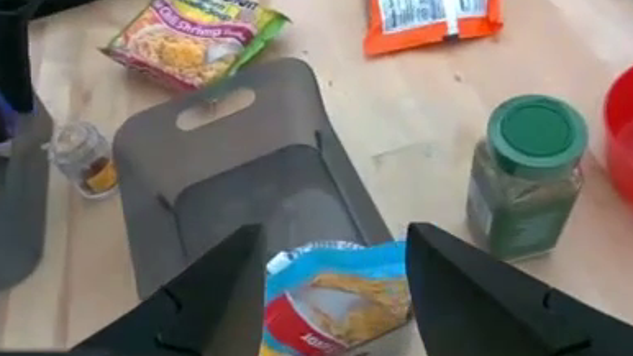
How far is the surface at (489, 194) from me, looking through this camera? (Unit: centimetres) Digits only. 28.7
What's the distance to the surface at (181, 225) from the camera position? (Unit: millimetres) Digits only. 387
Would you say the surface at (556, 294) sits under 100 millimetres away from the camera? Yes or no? yes
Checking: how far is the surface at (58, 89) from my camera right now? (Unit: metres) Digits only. 0.496
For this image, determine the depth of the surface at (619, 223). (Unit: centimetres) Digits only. 33.9
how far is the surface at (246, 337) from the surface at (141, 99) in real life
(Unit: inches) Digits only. 16.7
